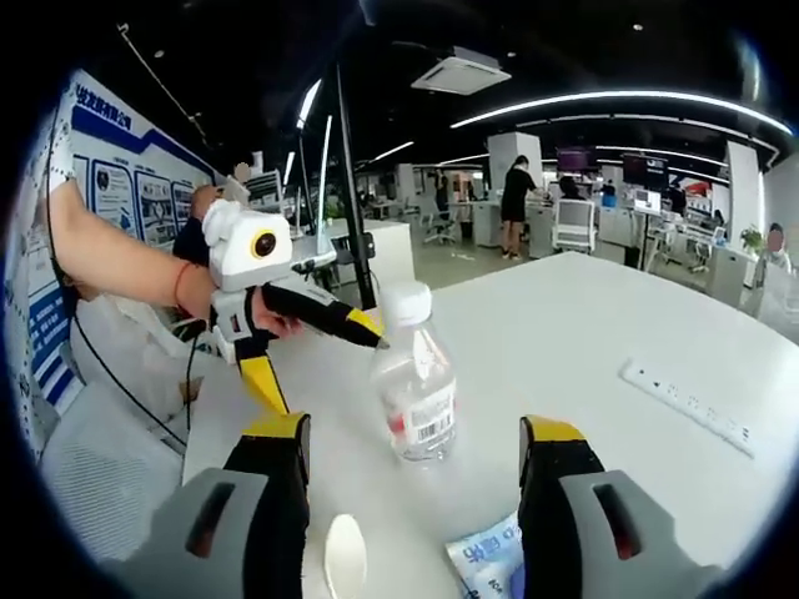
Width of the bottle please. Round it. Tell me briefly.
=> That'd be about 5 cm.
